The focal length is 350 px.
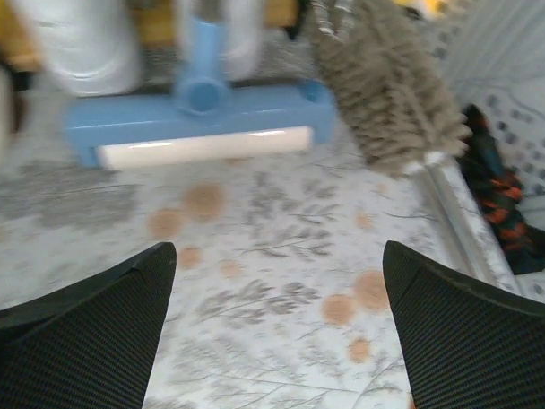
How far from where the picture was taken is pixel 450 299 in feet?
0.291

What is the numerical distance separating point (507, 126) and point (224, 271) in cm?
34.2

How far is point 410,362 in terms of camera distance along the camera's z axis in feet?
0.382

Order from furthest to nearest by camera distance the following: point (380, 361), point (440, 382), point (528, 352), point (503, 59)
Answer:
point (503, 59) → point (380, 361) → point (440, 382) → point (528, 352)

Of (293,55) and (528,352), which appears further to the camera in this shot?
(293,55)

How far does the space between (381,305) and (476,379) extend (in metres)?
0.252

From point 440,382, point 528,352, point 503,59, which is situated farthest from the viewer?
point 503,59

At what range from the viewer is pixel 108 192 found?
324 millimetres

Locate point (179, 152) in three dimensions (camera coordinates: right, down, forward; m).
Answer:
(-0.084, -0.048, 0.318)

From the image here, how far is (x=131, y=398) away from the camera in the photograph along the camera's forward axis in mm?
106

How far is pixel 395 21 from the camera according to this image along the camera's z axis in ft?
1.079

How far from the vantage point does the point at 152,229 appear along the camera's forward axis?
12.51 inches

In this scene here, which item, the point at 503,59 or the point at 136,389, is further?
the point at 503,59

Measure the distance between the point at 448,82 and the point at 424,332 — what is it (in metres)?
0.414

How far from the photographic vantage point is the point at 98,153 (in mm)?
301

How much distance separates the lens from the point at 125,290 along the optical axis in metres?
0.101

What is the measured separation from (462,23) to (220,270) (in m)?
0.377

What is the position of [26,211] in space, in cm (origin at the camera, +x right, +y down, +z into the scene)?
(-21.9, 0.6, 30.9)

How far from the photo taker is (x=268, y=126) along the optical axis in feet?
1.007

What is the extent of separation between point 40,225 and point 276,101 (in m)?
0.233

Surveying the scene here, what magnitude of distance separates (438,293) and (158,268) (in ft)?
0.310

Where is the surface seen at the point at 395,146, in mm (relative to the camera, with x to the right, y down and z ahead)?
(113, -53, 317)

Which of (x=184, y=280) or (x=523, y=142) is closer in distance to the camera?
(x=184, y=280)
